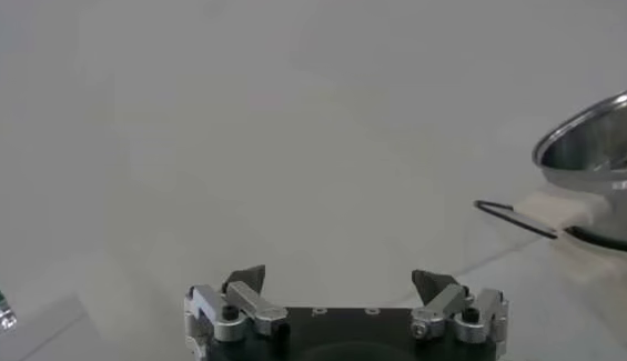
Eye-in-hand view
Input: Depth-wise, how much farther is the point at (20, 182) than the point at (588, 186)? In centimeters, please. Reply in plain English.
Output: About 36.4 cm.
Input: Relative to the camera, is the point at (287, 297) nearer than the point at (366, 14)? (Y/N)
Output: N
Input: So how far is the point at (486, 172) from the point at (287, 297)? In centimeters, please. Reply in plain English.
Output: It's about 42.7 cm.
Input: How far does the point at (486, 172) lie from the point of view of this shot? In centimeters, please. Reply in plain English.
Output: It's about 63.3 cm away.
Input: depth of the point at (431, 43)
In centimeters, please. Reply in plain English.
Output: 59.8 cm.
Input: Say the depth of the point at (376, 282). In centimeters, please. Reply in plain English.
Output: I'd say 68.0 cm.
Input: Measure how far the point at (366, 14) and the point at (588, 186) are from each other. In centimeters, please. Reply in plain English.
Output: 42.6 cm
